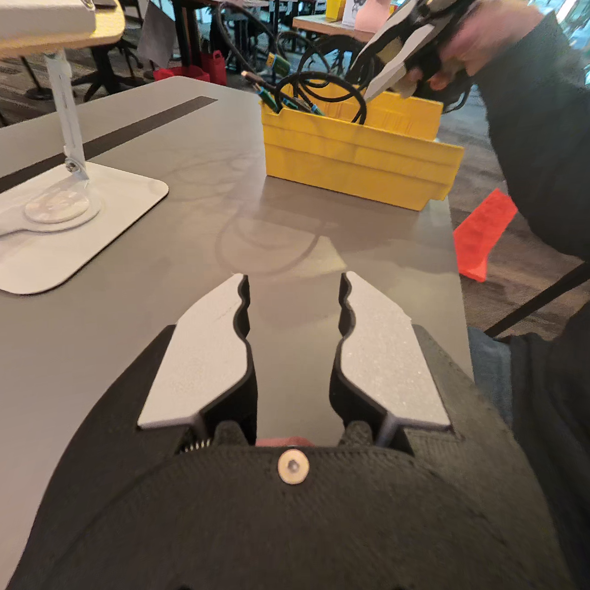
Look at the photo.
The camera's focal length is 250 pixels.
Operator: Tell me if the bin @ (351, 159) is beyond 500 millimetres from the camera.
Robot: no
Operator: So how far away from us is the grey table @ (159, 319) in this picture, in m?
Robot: Depth: 0.234 metres.
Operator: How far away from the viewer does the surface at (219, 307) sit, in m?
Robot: Depth: 0.099 metres.
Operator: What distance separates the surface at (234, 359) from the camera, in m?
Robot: Somewhere near 0.077 metres.
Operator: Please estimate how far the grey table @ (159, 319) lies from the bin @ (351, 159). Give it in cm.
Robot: Roughly 33.2 centimetres.
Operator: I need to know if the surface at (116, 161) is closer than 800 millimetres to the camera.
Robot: yes
